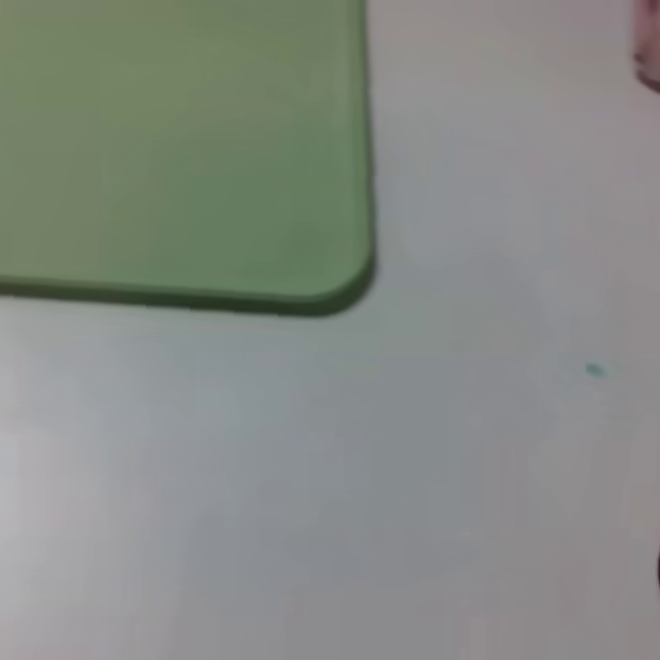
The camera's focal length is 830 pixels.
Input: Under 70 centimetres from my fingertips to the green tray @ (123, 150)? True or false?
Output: True.
